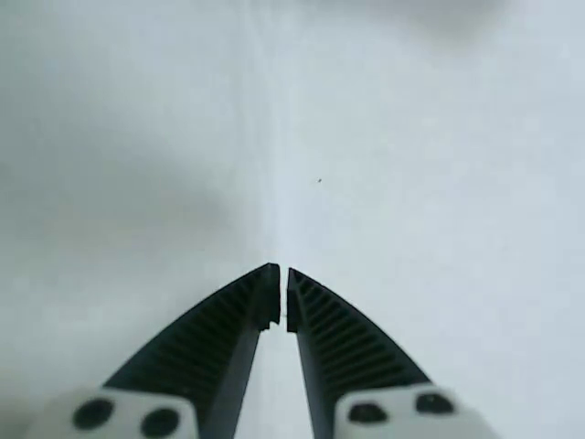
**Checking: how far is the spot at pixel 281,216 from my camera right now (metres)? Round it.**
0.15 metres.

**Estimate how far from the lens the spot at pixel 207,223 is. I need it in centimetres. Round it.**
15 centimetres.

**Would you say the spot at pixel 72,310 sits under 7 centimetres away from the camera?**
No.

